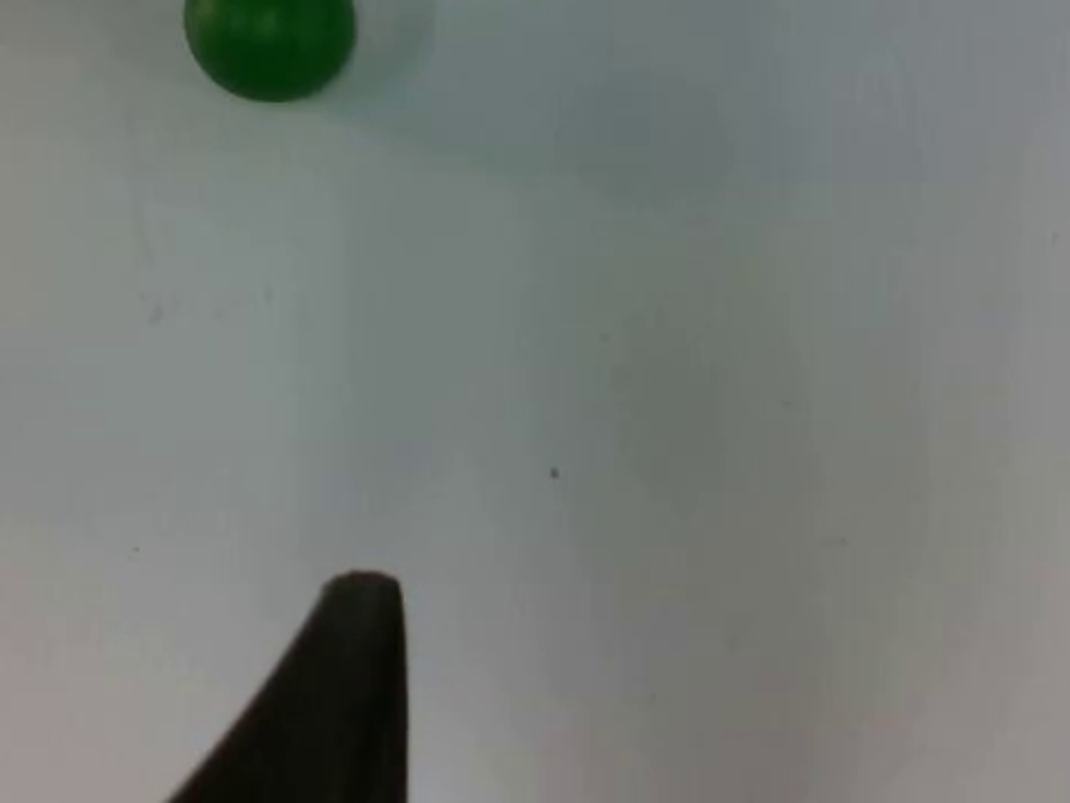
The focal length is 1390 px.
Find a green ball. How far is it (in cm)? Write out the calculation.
Location: (268, 5)
Edge pixels: (185, 18), (354, 18)
Span in pixels = 354 - 185 = 169 px
Actual span: about 4.4 cm
Depth = focal length * actual span / span in pixels = 1390 * 4.4 / 169 = 36.2 cm
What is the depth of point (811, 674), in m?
0.35
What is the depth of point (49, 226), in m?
0.38
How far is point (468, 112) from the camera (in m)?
0.39
